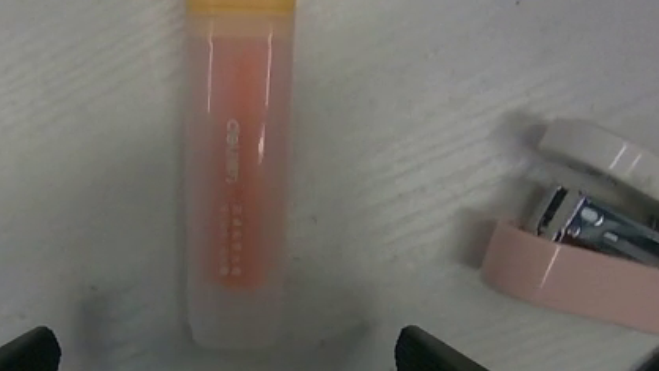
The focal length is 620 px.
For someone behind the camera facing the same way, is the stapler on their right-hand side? yes
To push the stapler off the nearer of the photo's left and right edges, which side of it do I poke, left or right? left
